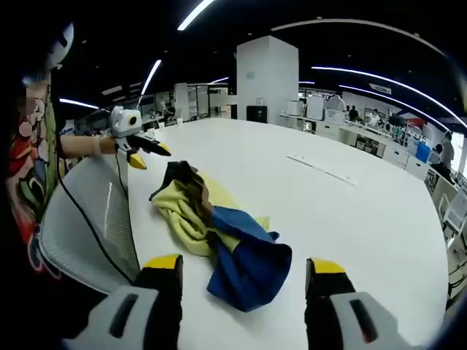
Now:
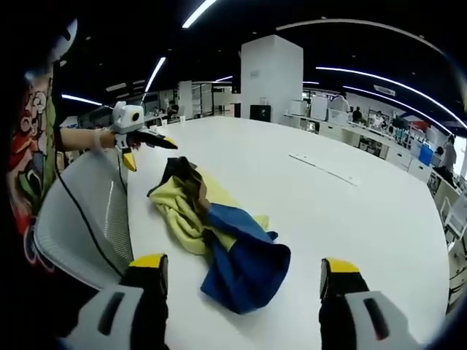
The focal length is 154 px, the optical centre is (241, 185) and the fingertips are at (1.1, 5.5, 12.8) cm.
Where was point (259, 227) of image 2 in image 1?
[261, 228]
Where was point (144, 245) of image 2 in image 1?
[147, 248]
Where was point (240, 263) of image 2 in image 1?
[244, 263]
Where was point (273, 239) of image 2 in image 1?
[275, 239]
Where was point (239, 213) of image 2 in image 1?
[241, 214]
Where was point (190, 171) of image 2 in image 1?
[192, 175]
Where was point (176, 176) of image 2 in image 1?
[177, 179]
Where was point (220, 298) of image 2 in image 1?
[225, 297]
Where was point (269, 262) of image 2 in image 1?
[272, 262]
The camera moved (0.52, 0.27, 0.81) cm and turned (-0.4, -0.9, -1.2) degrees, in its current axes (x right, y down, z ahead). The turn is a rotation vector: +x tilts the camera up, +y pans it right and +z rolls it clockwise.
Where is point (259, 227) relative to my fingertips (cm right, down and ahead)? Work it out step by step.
In image 1: (261, 228)
Lens distortion: small
Corrected for the turn = (261, 228) rotated by (0.4, 0.9, 1.2) degrees = (263, 227)
Disparity in x = 263 − 259 = 4 px, too small to triangulate
Depth by eye ≈ 19.3 cm
Right of the camera = (x − centre x) × depth / focal length = (259 − 241) × 19.3 / 154 = 2.3 cm
Down from the camera = (y − centre y) × depth / focal length = (227 − 185) × 19.3 / 154 = 5.3 cm
Offset = (right, down, depth) − fingertips = (2.3, 5.3, 19.3) − (1.1, 5.5, 12.8) = (1.2, -0.2, 6.5) cm
Between the fingers? no
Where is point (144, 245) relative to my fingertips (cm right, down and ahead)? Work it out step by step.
In image 1: (147, 248)
Lens distortion: too large to triangulate
Depth by eye ≈ 20.7 cm
Right of the camera ≈ -16.4 cm
Down from the camera ≈ 10.0 cm
Offset = (right, down, depth) − fingertips = (-16.4, 10.0, 20.7) − (1.1, 5.5, 12.8) = (-17.5, 4.5, 7.9) cm
Between the fingers? no
